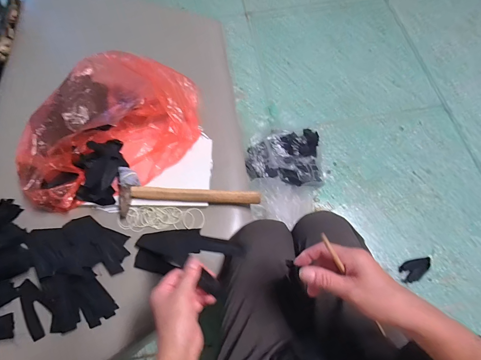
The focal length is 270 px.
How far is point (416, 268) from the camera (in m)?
0.884
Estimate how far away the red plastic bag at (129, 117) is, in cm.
61.0
